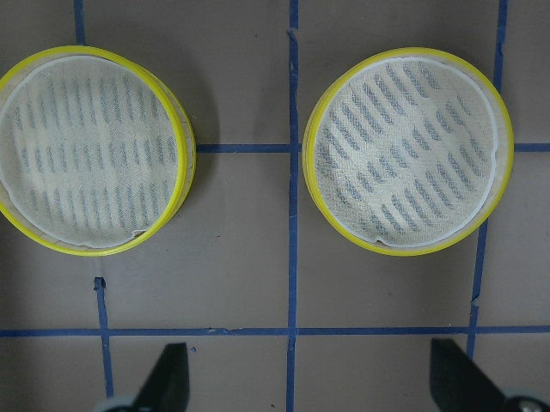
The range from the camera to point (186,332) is 52.4 centimeters.
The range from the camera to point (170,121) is 44.0 centimeters.
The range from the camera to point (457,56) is 46.5 centimeters.
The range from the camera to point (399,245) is 46.9 centimeters.
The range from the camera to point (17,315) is 51.9 centimeters.
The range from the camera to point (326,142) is 44.9 centimeters.
